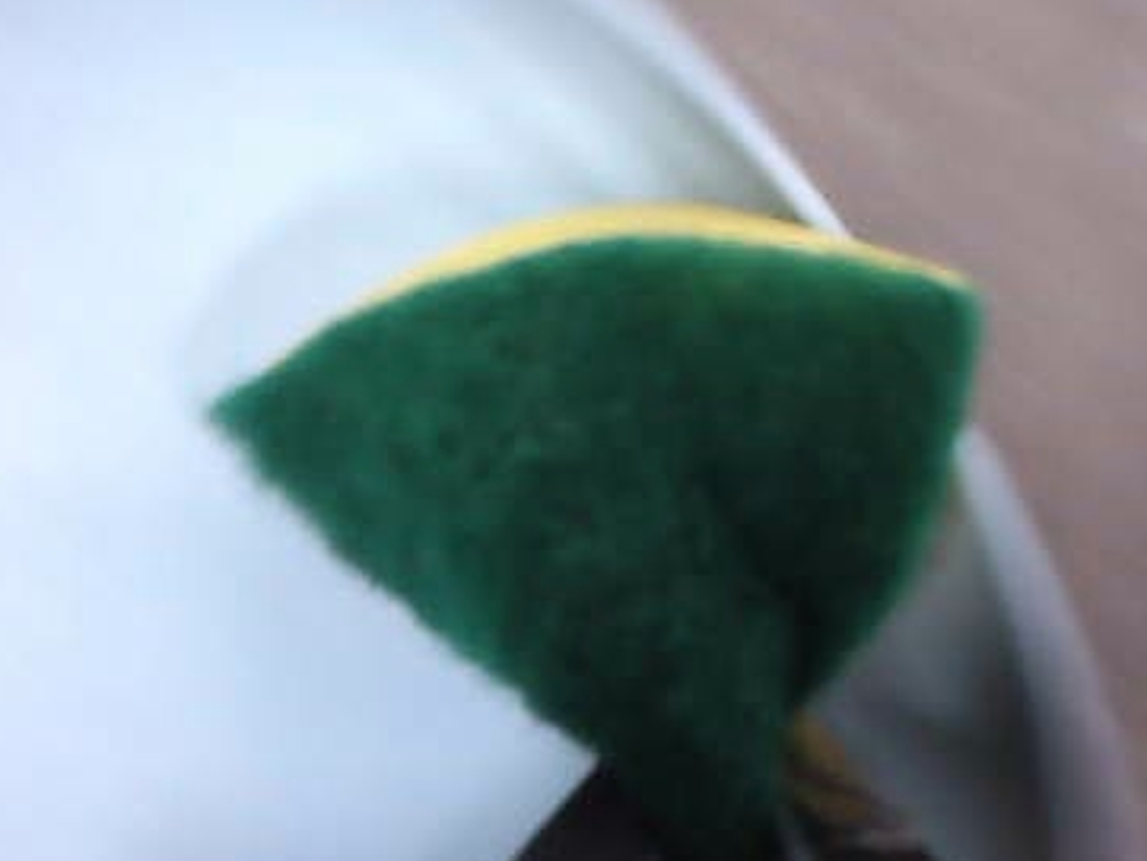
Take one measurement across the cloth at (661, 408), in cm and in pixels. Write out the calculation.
Physical span ≈ 4.3 cm
Opposite edges: (461, 652), (806, 233)
Span in pixels = √((806 − 461)² + (652 − 233)²) = 543 px
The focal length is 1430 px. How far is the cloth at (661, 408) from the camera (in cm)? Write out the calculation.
Depth = focal length × physical span ÷ span in pixels = 1430 × 4.3 ÷ 543 = 11.3 cm
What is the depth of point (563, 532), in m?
0.10
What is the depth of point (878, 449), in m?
0.11
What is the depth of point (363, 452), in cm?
10.6
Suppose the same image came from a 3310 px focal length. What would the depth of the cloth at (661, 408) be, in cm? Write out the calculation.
Depth = focal length × physical span ÷ span in pixels = 3310 × 4.3 ÷ 543 = 26.2 cm
